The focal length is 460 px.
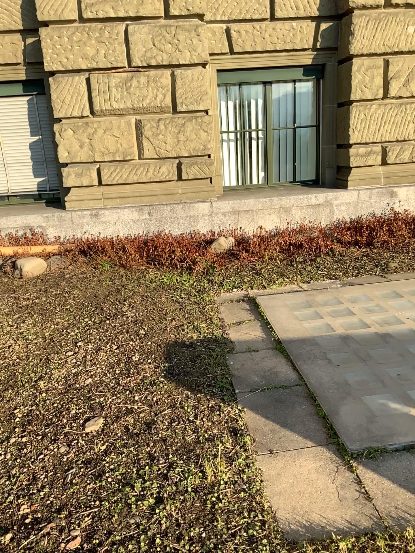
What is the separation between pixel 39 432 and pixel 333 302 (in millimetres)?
2394

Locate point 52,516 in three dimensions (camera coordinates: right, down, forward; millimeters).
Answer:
(-587, 933, 1740)

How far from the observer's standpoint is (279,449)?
2088 millimetres

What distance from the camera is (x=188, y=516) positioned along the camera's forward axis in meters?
1.71

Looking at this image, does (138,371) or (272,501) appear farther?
(138,371)

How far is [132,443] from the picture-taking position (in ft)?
7.01

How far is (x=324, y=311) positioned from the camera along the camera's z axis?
353 centimetres

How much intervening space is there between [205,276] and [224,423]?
244 centimetres

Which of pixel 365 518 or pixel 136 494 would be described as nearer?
pixel 365 518

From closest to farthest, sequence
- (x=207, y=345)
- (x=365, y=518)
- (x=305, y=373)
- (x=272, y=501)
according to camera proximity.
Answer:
(x=365, y=518) < (x=272, y=501) < (x=305, y=373) < (x=207, y=345)

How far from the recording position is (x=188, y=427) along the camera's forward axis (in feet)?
7.36

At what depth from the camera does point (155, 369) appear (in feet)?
9.31

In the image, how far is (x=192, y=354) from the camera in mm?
3031

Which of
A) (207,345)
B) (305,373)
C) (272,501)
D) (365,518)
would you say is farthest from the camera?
(207,345)

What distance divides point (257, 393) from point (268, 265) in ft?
8.00

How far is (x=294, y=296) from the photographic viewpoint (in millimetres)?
3943

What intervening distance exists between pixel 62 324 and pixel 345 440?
7.68 ft

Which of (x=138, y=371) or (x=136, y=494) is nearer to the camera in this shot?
(x=136, y=494)

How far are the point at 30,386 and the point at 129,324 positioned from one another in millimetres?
989

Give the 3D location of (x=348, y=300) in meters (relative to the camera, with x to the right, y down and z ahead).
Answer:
(1.14, 0.24, 3.71)

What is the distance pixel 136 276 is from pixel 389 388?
2.86 m

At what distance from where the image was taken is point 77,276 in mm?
4754

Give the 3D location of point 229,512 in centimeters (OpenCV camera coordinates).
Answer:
(9, 92, 174)
